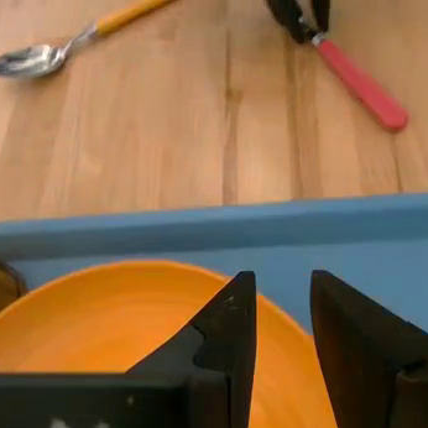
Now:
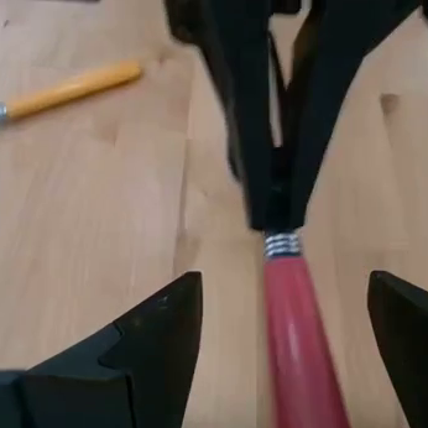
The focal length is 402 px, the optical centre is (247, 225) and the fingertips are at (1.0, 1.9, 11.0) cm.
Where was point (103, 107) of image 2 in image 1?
[164, 16]
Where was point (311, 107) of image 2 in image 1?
out of view
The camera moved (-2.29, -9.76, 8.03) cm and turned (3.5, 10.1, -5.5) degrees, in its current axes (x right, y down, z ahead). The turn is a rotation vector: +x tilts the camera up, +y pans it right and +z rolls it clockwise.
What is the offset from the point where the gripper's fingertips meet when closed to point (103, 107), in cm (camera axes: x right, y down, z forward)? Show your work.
Same point in image 1: (164, 16)
Lens distortion: small
Without the rotation = (164, 16) rotated by (-3.5, -10.1, 5.5) degrees = (111, 27)
Parallax in y = 27 − 107 = -80 px
Pixels from centre = 27 − 225 = -198 px
Depth = (focal length × move down − pixels from centre × move ahead) ÷ parallax = (402 × (-9.76) − (-198) × 8.03) ÷ (-80) = (-3923.52 − (-1589.94)) ÷ (-80) = -2333.58 ÷ (-80) = 29.2 cm
Right of the camera = (x − centre x) × depth ÷ focal length = (103 − 247) × 29.2 ÷ 402 = -10.5 cm
Down from the camera = (y − centre y) × depth ÷ focal length = (107 − 225) × 29.2 ÷ 402 = -8.6 cm
Offset = (right, down, depth) − fingertips = (-10.5, -8.6, 29.2) − (1.0, 1.9, 11.0) = (-11.5, -10.5, 18.2) cm
Would closing now pinch that exact spot? no
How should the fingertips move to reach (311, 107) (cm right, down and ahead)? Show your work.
Same point in image 1: out of view, so can't triangulate
Depth by eye ≈ 11.6 cm
Right of the camera = (x − centre x) × depth ÷ focal length = (311 − 247) × 11.6 ÷ 402 = 1.8 cm
Down from the camera = (y − centre y) × depth ÷ focal length = (107 − 225) × 11.6 ÷ 402 = -3.4 cm
Offset = (right, down, depth) − fingertips = (1.8, -3.4, 11.6) − (1.0, 1.9, 11.0) = (0.8, -5.3, 0.6) cm
Would closing now pinch that exact spot? no
